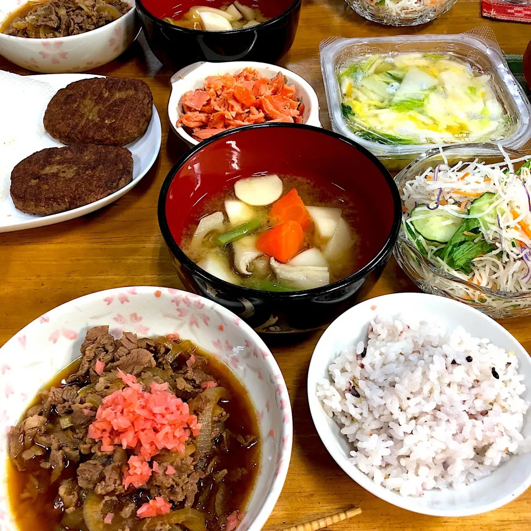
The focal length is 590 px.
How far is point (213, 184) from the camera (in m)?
0.350
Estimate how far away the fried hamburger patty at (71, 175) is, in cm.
39.1
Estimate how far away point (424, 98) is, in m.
0.465
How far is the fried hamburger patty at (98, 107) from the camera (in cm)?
42.9
